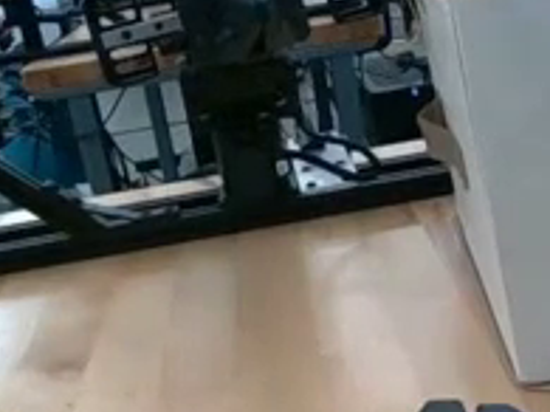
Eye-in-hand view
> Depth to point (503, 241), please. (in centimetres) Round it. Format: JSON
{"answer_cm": 43}
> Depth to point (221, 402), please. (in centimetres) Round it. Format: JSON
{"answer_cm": 51}
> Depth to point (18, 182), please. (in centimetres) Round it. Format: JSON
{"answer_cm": 79}
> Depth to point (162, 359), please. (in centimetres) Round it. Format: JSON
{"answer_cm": 58}
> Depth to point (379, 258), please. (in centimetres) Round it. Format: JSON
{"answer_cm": 67}
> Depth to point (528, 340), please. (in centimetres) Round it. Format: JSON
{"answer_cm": 44}
